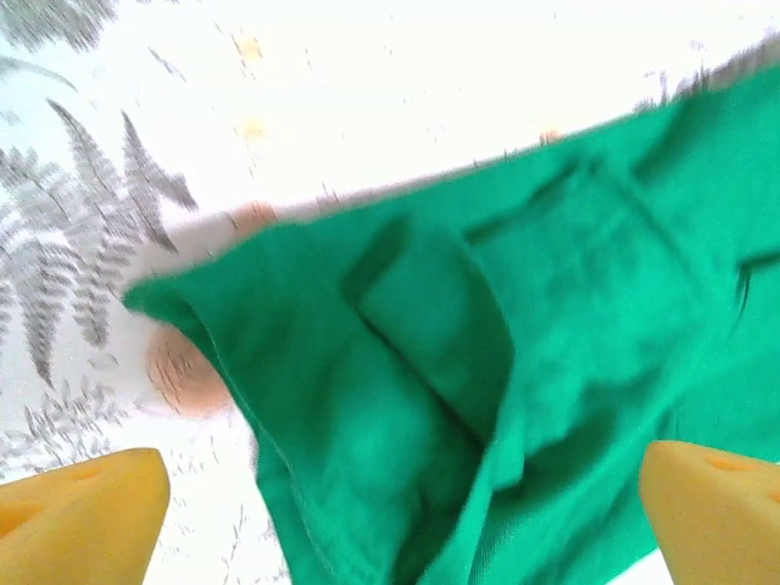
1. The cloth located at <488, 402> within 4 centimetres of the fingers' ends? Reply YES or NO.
NO
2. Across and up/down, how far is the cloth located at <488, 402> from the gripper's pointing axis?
3.1 centimetres to the right; 3.7 centimetres down
